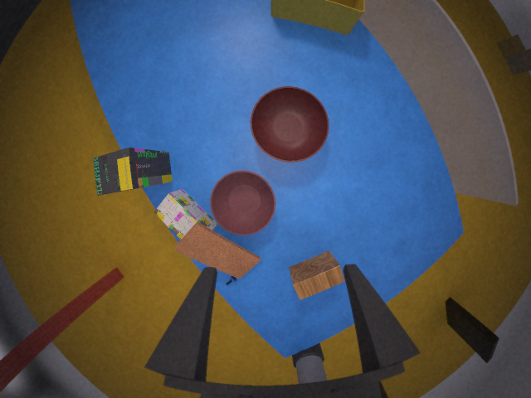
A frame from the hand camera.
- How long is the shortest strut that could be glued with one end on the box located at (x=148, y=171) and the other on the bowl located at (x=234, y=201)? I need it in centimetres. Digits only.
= 9.6
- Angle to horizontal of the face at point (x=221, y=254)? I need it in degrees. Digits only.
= 31
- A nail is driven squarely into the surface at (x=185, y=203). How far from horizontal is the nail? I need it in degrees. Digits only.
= 1
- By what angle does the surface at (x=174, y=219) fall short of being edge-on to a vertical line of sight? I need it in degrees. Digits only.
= 90
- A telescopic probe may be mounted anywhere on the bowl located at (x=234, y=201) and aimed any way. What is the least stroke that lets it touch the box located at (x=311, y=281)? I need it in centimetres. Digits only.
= 11.1
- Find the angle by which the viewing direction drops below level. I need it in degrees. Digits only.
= 81
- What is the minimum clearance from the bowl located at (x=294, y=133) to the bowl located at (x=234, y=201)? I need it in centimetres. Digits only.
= 3.7
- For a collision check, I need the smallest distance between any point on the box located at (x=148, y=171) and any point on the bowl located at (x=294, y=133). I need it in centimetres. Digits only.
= 17.5
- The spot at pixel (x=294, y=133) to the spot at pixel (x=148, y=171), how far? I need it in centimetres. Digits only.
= 27.1
